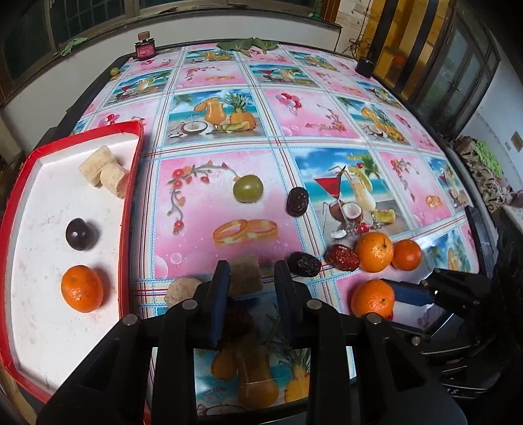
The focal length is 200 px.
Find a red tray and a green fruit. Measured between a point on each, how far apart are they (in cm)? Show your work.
Red tray: pixel (131, 182), depth ≈ 15.4 cm
Green fruit: pixel (247, 188), depth ≈ 16.9 cm
Offset in the image plane ≈ 10.3 cm
Depth offset = 16.9 − 15.4 = 1.5 cm
Distance = √(offset in the image plane² + depth offset²) = √(10.3² + 1.5²) = 10.4 cm
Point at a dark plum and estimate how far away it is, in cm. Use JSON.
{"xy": [80, 234], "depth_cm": 12.3}
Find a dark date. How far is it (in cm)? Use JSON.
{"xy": [236, 318], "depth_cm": 12.1}
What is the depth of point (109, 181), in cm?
15.0
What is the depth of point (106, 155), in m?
0.161
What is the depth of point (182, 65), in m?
0.348
